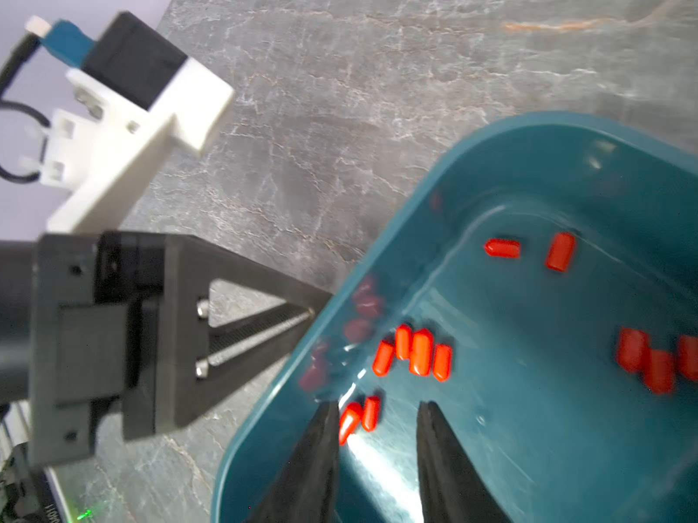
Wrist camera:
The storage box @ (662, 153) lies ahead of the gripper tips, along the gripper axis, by 36mm.
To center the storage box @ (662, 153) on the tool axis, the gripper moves 92mm to the right and 73mm up.
